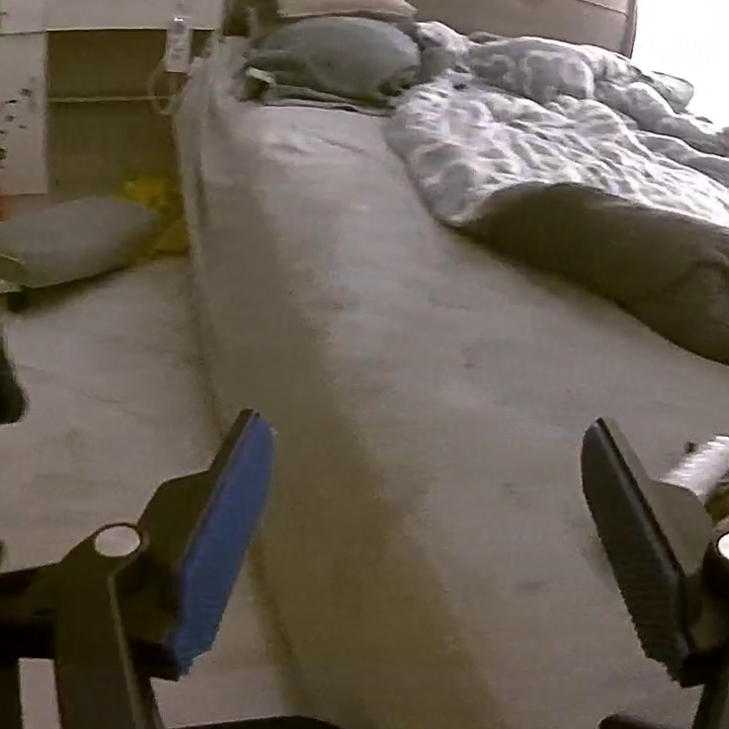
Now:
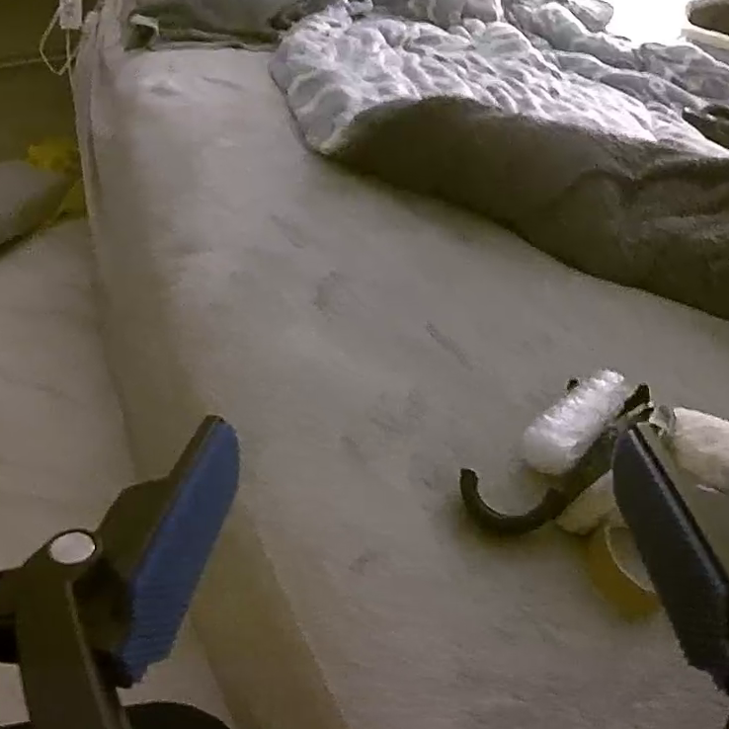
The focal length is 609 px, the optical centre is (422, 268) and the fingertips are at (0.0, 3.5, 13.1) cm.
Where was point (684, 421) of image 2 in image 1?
out of view
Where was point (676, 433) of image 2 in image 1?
out of view
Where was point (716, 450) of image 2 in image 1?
out of view
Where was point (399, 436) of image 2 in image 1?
[550, 482]
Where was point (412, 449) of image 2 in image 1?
[562, 494]
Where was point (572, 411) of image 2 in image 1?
[697, 467]
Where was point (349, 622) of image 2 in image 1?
[513, 633]
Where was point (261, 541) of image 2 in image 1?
[431, 568]
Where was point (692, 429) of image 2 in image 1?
out of view
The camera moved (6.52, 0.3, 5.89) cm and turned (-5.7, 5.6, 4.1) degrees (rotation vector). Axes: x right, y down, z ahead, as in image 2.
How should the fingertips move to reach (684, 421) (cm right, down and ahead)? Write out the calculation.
In image 1: out of view, so can't triangulate
Estimated depth ~ 29.2 cm
Right of the camera ~ 13.8 cm
Down from the camera ~ 8.0 cm
From the fingertips = (right, down, depth) - fingertips = (13.8, 8.0, 29.2) - (0.0, 3.5, 13.1) = (13.8, 4.5, 16.1) cm
Between the fingers? no
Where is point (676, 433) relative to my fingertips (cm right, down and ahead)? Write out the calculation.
In image 1: out of view, so can't triangulate
Estimated depth ~ 28.5 cm
Right of the camera ~ 13.0 cm
Down from the camera ~ 8.4 cm
From the fingertips = (right, down, depth) - fingertips = (13.0, 8.4, 28.5) - (0.0, 3.5, 13.1) = (13.0, 4.9, 15.4) cm
Between the fingers? no
